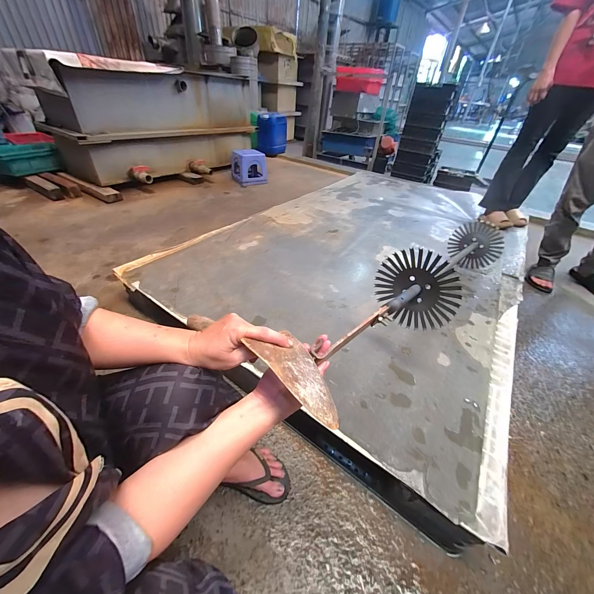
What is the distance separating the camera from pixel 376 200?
1919 mm

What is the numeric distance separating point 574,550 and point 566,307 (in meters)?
1.153

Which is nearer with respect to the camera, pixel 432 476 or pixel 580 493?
pixel 432 476

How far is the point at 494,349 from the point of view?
836mm

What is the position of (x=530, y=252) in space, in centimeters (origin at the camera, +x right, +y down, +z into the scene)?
(184.5, -35.3, 204.7)

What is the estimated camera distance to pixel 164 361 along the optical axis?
354mm

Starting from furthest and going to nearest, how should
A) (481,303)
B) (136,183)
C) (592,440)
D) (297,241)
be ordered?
(136,183), (297,241), (481,303), (592,440)

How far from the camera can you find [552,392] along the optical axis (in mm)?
884

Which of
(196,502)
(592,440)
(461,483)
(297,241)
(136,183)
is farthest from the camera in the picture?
(136,183)

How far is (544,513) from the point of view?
61.9cm

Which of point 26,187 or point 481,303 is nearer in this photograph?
point 481,303

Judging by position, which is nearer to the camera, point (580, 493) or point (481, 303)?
point (580, 493)

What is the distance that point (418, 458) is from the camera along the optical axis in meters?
0.562

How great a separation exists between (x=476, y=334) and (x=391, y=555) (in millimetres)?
671

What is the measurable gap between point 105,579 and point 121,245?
4.989 feet

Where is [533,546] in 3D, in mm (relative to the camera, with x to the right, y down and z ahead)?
(518, 546, 568)

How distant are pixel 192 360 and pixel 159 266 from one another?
846 mm

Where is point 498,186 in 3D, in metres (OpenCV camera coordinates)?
(1.361, -0.748, 1.753)

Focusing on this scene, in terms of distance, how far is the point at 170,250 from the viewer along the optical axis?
1157 mm

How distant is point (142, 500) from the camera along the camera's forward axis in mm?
287

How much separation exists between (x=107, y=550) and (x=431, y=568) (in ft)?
2.065

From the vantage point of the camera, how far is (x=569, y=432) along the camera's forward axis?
77.9 centimetres

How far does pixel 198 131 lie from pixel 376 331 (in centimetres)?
245.3
